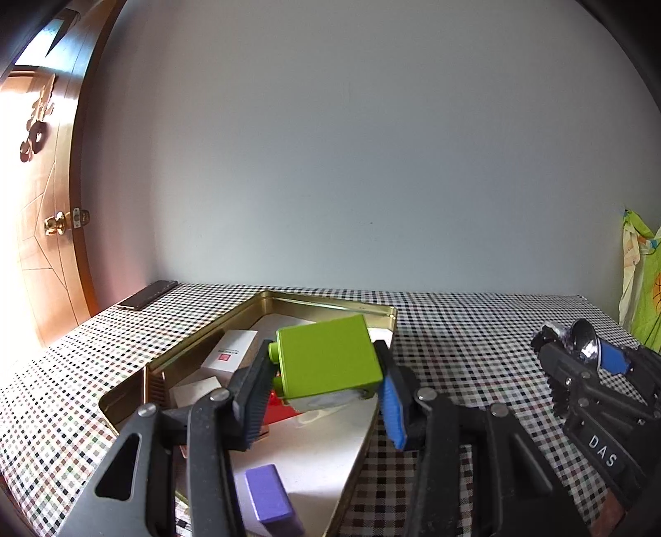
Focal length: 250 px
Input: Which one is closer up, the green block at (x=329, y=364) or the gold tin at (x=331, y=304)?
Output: The green block
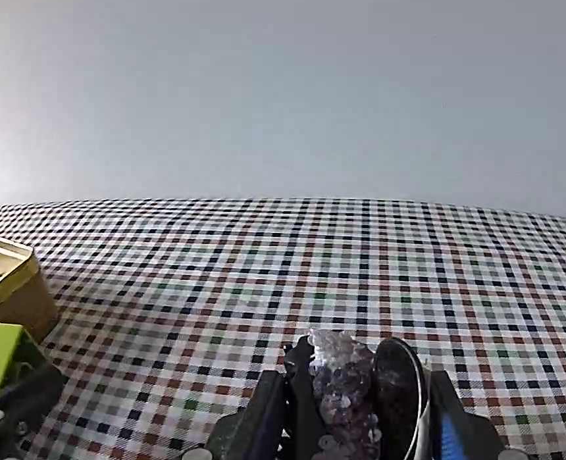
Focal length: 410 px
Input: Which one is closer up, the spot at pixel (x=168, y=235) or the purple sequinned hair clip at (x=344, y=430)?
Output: The purple sequinned hair clip at (x=344, y=430)
